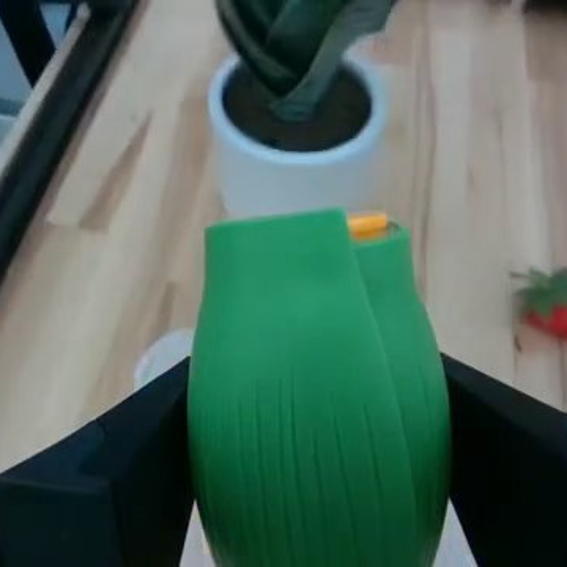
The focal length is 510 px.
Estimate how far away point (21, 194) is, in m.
0.305
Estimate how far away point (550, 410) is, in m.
0.078
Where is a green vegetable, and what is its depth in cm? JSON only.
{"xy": [317, 392], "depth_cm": 7.4}
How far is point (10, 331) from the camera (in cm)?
28.2
